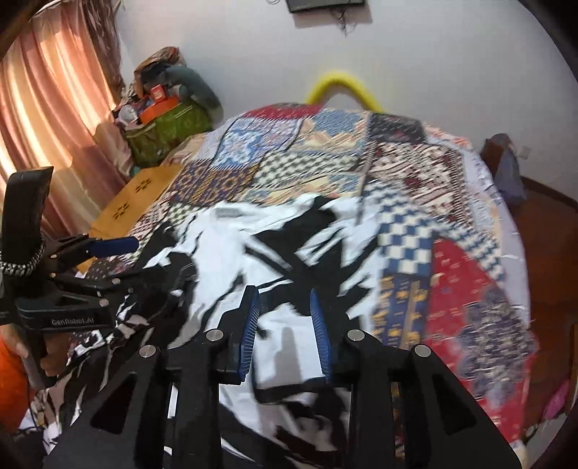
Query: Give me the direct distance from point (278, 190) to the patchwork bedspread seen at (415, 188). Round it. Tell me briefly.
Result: Roughly 10 inches in a straight line.
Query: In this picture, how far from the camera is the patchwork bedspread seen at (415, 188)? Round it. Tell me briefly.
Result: Roughly 13 inches from the viewpoint.
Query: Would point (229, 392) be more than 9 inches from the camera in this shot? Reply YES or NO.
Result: NO
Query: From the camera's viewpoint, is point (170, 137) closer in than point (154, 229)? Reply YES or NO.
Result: NO
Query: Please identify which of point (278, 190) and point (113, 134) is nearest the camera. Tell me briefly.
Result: Point (278, 190) is the nearer one.
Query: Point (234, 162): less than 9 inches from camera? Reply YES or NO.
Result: NO
